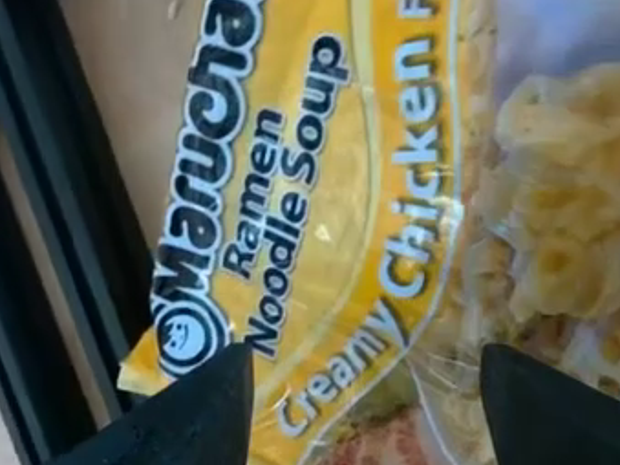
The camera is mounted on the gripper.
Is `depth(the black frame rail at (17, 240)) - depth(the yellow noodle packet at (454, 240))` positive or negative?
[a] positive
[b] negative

a

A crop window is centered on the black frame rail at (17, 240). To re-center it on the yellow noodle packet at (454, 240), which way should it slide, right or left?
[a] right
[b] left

a

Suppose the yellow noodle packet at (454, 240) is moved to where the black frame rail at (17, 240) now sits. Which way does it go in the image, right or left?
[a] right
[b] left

b

